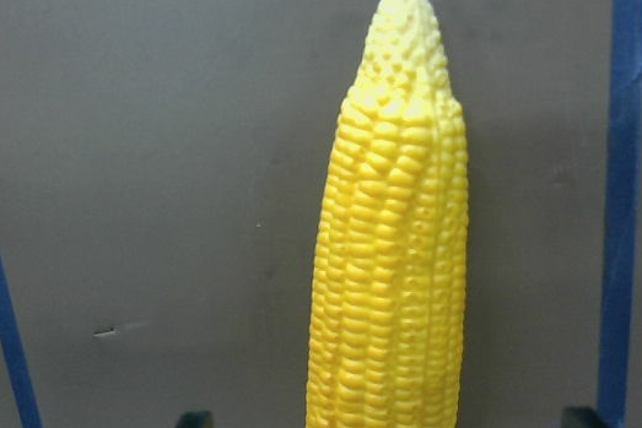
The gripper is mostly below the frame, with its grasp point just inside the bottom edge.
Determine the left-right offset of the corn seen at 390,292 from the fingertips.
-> 0.1 inches to the right
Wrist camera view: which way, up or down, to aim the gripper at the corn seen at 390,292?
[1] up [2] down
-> [1]
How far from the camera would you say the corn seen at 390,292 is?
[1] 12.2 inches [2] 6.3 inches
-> [2]
